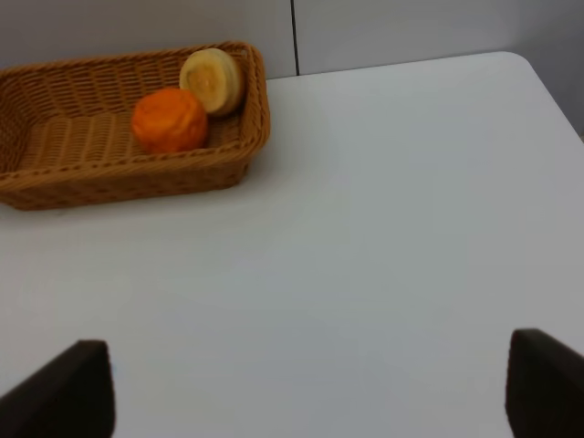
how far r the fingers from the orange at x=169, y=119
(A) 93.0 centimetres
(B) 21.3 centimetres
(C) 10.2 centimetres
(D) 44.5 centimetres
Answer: (D) 44.5 centimetres
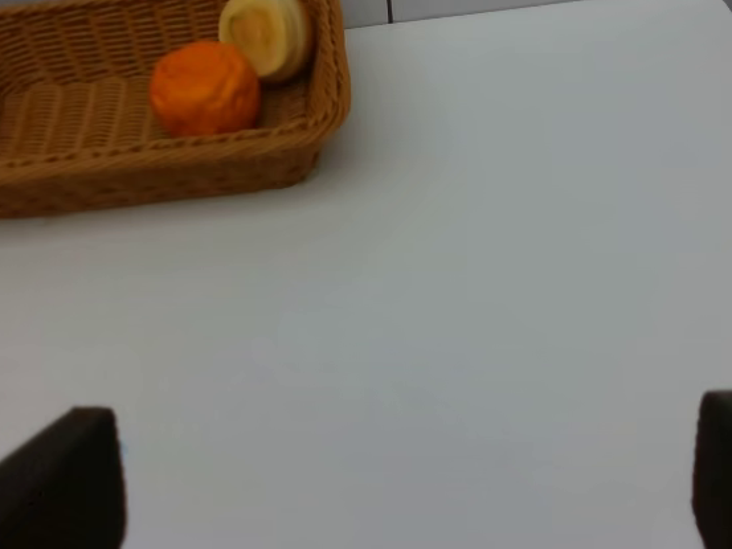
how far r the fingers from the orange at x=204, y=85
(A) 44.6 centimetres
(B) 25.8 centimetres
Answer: (A) 44.6 centimetres
